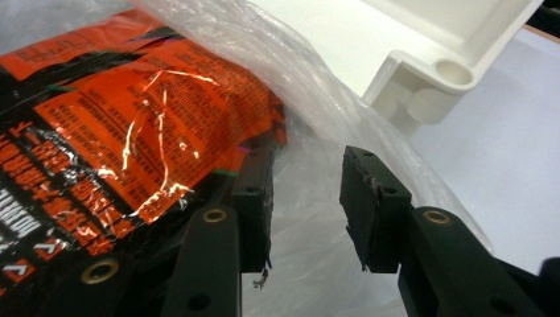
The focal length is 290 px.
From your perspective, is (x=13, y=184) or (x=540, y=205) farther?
(x=540, y=205)

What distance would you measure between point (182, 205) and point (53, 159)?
0.156 ft

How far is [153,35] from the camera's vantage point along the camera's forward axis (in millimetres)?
146

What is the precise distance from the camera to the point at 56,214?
0.310 ft

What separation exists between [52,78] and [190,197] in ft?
0.251

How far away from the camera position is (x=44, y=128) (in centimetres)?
10.4

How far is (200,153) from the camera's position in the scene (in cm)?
12.4

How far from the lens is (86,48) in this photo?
0.136 m

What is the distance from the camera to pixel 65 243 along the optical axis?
93mm

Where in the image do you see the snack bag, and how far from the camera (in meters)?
(132, 119), 0.114 meters

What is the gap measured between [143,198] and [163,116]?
0.113ft

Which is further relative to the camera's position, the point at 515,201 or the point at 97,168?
the point at 515,201

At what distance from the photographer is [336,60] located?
9.48 inches

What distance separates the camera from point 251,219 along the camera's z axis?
2.84 inches

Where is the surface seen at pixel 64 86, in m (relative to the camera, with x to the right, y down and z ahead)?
(-0.088, -0.029, 0.116)

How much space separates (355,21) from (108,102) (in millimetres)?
238

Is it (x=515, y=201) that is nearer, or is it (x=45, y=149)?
(x=45, y=149)

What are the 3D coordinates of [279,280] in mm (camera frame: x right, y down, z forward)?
(0, 63, 147)
